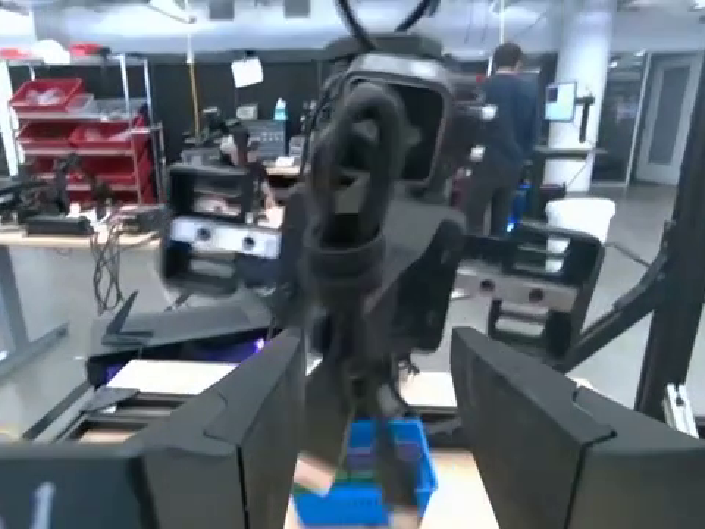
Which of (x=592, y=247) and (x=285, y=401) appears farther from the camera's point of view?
(x=592, y=247)

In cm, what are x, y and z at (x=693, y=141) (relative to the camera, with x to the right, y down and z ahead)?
(33.6, -12.1, 47.5)

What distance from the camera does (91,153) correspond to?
3.912 metres

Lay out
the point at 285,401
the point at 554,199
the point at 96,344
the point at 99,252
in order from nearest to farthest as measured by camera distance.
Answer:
the point at 285,401, the point at 96,344, the point at 99,252, the point at 554,199

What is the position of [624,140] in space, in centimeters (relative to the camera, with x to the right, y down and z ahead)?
(267.0, -121.7, 472.3)

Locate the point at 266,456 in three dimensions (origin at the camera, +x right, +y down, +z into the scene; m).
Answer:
(-0.013, 0.028, 0.070)

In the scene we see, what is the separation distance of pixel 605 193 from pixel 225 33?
4.013 metres

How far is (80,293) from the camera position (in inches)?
133.31

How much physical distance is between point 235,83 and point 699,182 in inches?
175.02

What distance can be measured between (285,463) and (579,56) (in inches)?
210.23

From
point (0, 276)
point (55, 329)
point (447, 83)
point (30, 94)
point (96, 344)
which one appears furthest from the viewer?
point (30, 94)

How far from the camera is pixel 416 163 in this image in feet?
0.683

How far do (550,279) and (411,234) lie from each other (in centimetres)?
7.0

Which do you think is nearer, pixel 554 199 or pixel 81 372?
pixel 81 372

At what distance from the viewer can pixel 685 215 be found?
49.2cm

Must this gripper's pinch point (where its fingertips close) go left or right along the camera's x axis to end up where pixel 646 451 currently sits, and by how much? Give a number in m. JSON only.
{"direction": "right", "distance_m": 0.026}

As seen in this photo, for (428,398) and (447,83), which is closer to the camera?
(447,83)

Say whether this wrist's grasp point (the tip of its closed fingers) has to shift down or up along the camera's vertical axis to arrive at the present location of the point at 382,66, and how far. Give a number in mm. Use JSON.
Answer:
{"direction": "up", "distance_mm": 104}

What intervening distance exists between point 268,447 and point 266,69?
478.0cm

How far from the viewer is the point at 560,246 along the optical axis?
204 mm

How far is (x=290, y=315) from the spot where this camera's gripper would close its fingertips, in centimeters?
8.3

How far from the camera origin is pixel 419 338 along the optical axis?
0.186 meters

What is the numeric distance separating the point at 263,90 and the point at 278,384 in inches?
185.85

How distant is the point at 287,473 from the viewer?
0.085 meters

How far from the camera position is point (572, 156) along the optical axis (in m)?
3.643

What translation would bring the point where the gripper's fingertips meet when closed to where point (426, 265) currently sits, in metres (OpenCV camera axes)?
(0.021, -0.020, 0.071)

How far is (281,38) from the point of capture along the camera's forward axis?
4503mm
